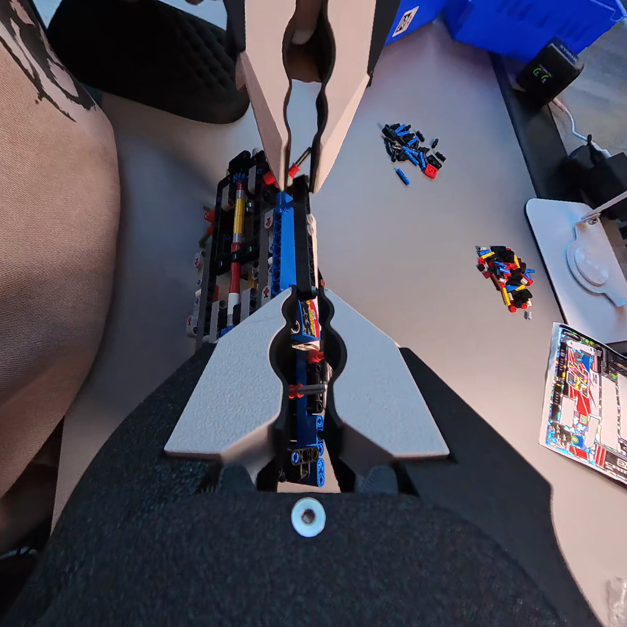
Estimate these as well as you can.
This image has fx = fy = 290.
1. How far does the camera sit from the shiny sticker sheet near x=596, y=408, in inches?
13.2 in
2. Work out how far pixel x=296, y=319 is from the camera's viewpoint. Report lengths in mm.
147 mm
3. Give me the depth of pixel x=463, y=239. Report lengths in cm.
37.2 cm
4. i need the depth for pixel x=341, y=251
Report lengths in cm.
31.0 cm
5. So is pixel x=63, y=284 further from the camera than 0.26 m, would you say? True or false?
False
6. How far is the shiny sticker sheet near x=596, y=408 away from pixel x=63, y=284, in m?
0.532 m
